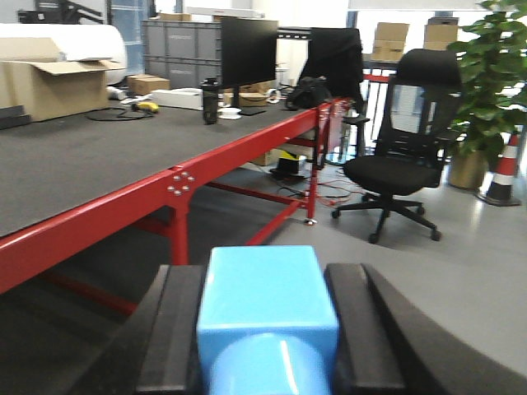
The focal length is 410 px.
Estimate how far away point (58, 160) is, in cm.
130.0
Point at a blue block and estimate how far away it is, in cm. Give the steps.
Pixel: (268, 322)
Edges: (198, 320), (337, 320)
Apparent size = 337 - 198 = 139 px
True size: about 2.9 cm
Depth = focal length * true size / apparent size = 410 * 2.9 / 139 = 8.6 cm
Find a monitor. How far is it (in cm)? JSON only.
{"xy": [248, 39], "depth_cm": 190.6}
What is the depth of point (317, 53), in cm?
241.1
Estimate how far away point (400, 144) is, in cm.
248.4
